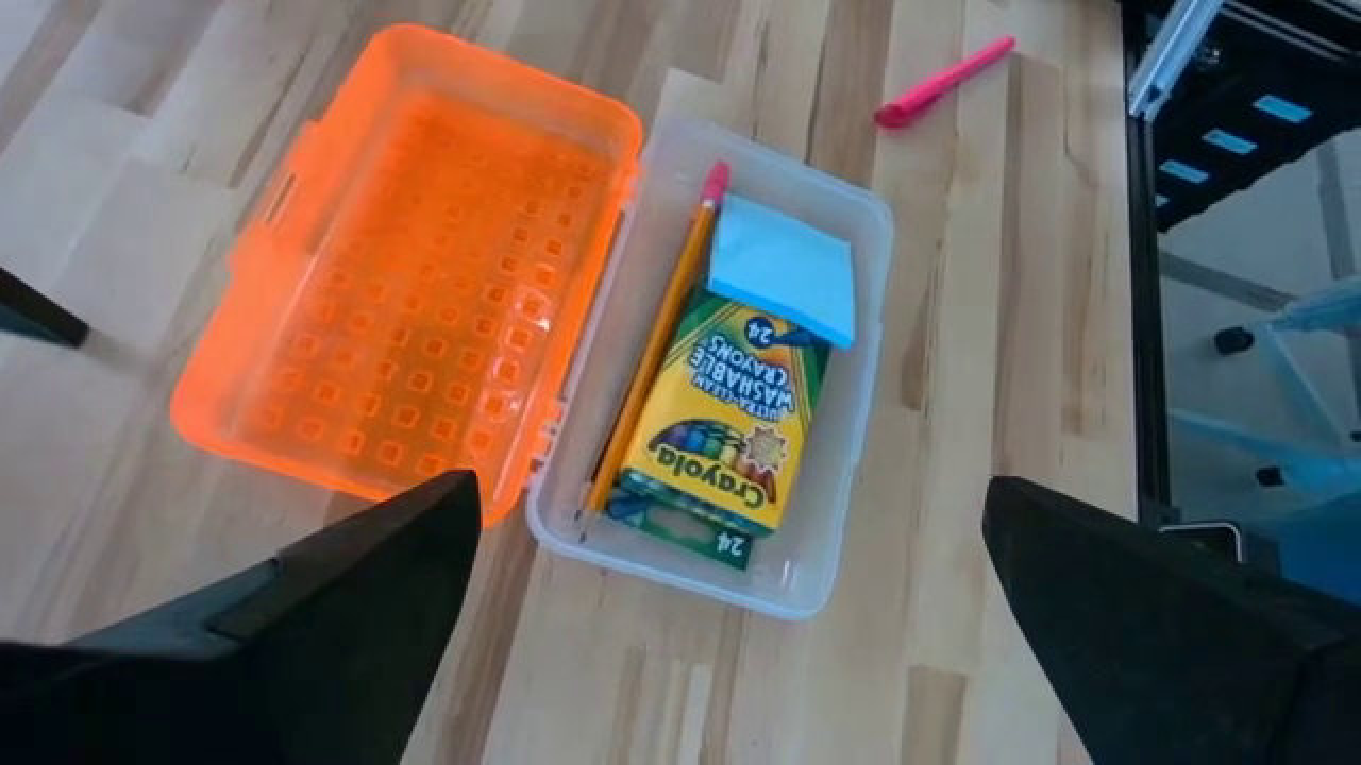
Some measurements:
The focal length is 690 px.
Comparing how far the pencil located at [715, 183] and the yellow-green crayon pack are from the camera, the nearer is the yellow-green crayon pack.
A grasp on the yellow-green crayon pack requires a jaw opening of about 74 mm.
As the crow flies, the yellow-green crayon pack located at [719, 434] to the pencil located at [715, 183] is 141 mm.
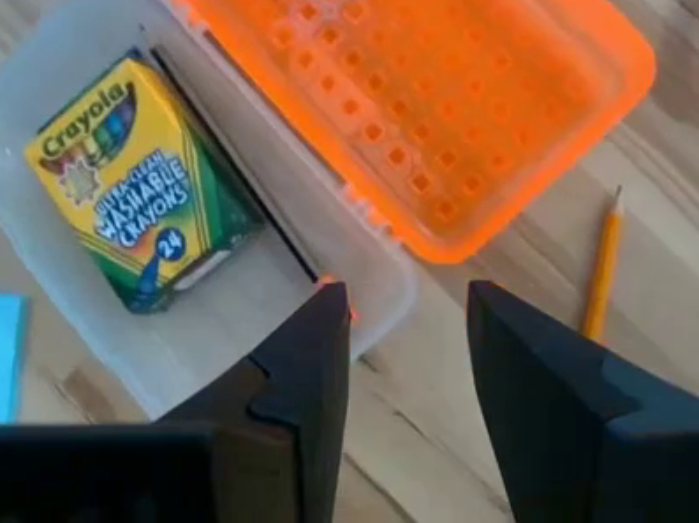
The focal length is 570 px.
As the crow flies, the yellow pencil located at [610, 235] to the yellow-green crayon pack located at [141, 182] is 217 mm.
